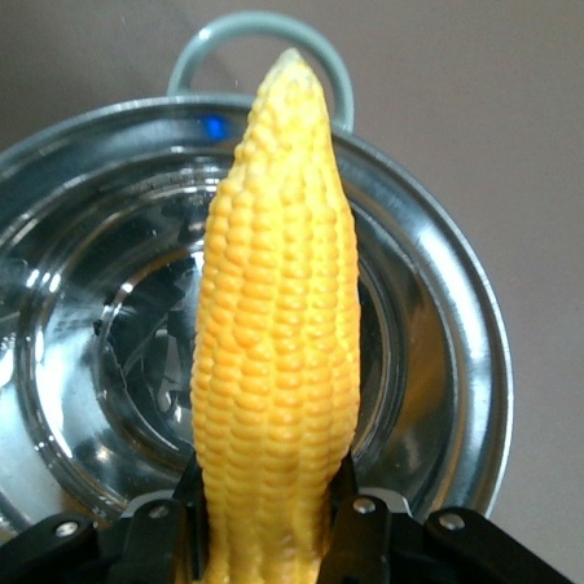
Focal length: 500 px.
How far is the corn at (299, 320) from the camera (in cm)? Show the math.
Actual span ≈ 4.1 cm
Edge pixels: (197, 320), (359, 320)
Apparent span = 359 - 197 = 162 px
Distance from the camera = focal length · actual span / apparent span = 500 · 4.1 / 162 = 12.7 cm
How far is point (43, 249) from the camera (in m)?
0.213
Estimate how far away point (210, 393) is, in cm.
12.5
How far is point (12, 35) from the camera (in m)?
0.286
